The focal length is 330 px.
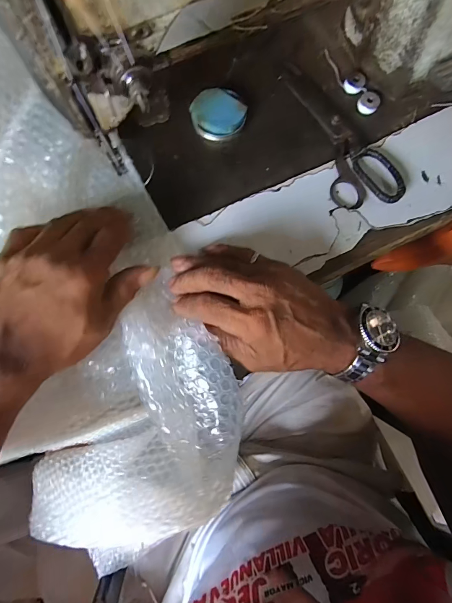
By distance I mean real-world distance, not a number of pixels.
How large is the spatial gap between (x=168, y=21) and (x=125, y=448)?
15.48 inches

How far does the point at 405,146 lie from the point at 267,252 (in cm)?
18.1

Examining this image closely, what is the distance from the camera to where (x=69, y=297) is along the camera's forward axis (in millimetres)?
241

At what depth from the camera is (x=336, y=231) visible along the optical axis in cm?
32.8

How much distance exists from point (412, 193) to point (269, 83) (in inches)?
7.52

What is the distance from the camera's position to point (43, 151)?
0.972ft

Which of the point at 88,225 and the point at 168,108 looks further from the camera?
the point at 168,108

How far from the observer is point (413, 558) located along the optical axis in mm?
272

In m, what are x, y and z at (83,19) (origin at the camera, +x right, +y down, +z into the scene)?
(-0.075, -0.148, 0.175)

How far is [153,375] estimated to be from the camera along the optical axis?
281 millimetres

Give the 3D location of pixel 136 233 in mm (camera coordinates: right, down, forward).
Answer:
(-86, -65, 318)

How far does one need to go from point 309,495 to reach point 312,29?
52.2 centimetres

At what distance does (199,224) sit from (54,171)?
0.455ft

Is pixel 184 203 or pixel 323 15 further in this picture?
pixel 323 15

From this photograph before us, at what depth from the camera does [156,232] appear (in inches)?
12.62

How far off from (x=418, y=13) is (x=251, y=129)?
163mm

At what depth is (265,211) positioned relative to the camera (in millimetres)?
329

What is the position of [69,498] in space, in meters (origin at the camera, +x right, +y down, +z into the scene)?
(-0.189, 0.238, 0.404)

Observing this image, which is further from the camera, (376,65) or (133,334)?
(376,65)

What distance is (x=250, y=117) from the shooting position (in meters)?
0.353

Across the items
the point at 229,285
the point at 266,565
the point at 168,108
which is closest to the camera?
the point at 229,285

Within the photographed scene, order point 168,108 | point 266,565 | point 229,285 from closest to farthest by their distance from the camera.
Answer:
point 229,285 < point 266,565 < point 168,108

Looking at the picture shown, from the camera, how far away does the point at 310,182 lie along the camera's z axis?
335mm
